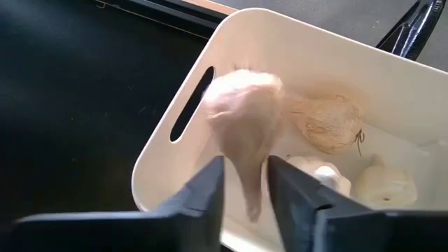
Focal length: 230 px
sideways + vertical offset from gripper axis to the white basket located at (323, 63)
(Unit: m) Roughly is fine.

Go 0.05 meters right and 0.04 meters up.

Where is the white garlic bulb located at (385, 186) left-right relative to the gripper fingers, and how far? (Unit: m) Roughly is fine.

My estimate is 0.10 meters right.

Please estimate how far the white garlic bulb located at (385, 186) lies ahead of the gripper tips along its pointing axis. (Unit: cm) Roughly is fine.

4 centimeters.

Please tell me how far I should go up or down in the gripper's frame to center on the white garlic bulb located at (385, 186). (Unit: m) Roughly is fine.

Go 0.04 meters down.

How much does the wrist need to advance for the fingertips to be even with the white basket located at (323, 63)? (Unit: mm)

57 millimeters forward.

